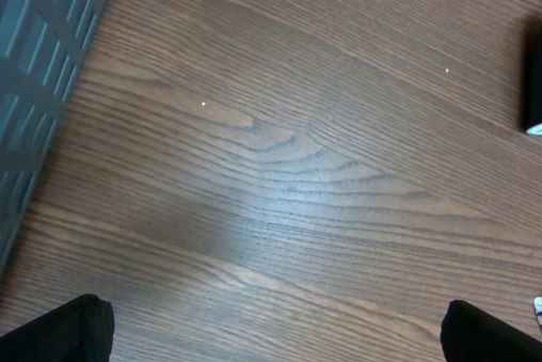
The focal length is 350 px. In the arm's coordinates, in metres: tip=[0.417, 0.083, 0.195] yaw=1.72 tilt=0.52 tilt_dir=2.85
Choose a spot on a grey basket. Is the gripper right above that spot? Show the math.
Grey basket: pixel (11, 44)
Where the gripper would land: (216, 235)
Offset right in the picture ~ -0.091 m
Offset up in the picture ~ 0.092 m
Picture right, in the arm's axes = (cos(yaw), sin(yaw)) = (cos(1.72), sin(1.72)) = (-0.149, 0.989)
Picture up, in the arm's axes = (-sin(yaw), cos(yaw)) = (-0.989, -0.149)
Move = offset right * picture right + offset up * picture up = -0.091 * (-0.149, 0.989) + 0.092 * (-0.989, -0.149) = (-0.077, -0.104) m
Target = tip + move = (0.417, 0.083) + (-0.077, -0.104) = (0.340, -0.021) m
Length of the move = sqrt((-0.077)**2 + (-0.104)**2) = 0.129 m
Lined up (within 0.02 m)? 0.129 >= 0.02, so no
